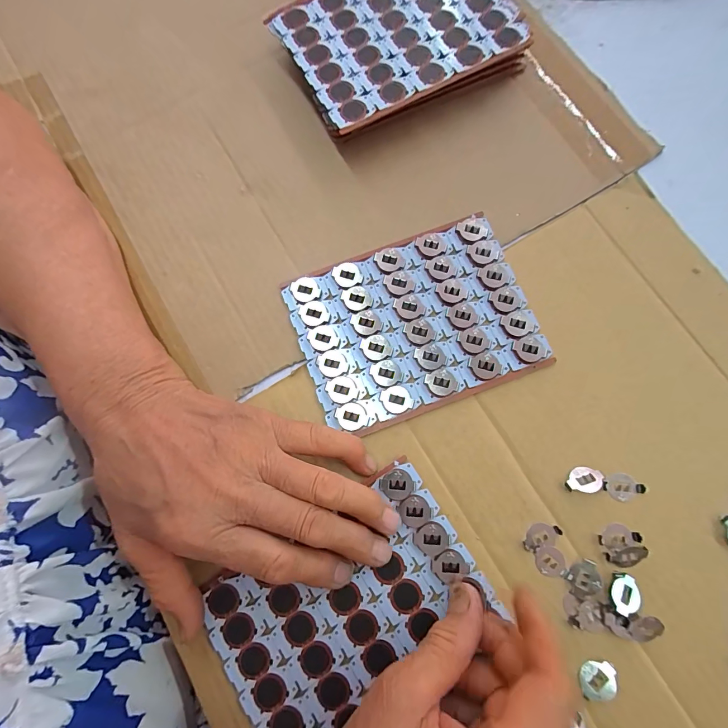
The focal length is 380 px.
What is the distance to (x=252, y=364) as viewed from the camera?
251mm

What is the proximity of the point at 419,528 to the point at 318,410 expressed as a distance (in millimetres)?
93

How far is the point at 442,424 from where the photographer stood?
232mm

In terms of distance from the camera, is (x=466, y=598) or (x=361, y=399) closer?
(x=466, y=598)

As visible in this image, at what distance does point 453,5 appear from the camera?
28.0cm

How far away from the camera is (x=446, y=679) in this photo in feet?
0.538

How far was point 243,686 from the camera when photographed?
0.201 meters

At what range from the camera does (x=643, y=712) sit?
0.192 m

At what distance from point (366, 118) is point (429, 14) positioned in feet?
0.313

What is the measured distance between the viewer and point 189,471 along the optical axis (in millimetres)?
180

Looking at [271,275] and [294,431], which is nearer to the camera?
[294,431]

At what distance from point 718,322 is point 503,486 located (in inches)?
7.13

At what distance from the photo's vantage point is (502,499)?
222 mm

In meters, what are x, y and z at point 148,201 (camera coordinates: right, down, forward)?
(-0.157, -0.118, 0.283)

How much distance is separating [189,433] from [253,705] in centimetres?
15.5

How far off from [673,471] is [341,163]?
0.301 m

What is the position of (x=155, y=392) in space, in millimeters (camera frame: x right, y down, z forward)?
(-113, 16, 205)

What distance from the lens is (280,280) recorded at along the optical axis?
10.25 inches

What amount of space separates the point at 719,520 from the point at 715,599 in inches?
1.70

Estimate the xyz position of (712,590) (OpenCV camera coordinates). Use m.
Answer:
(0.197, 0.128, 0.203)
